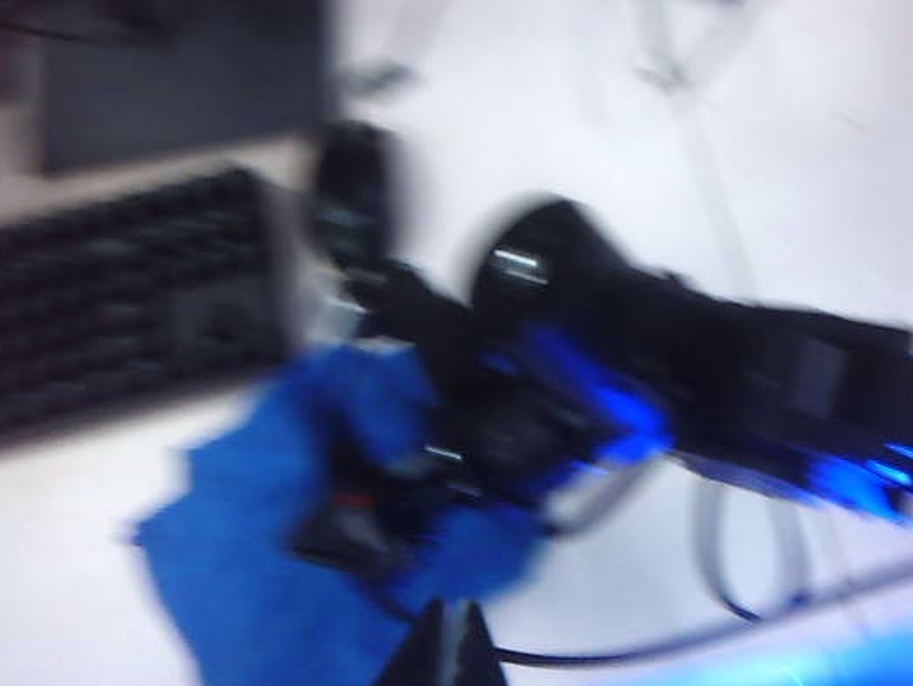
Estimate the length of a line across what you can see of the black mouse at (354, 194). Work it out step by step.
Physical size ≈ 5.1 cm
Edges: (311, 194), (394, 194)
Apparent size = 394 - 311 = 83 px
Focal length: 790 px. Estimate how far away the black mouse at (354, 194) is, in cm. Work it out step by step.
Depth = focal length · physical size / apparent size = 790 · 5.1 / 83 = 48.5 cm
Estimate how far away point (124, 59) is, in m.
0.57
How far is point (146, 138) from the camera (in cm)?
54.4
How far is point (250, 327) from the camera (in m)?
0.47
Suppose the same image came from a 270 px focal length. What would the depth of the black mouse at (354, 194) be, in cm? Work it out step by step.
Depth = focal length · physical size / apparent size = 270 · 5.1 / 83 = 16.6 cm
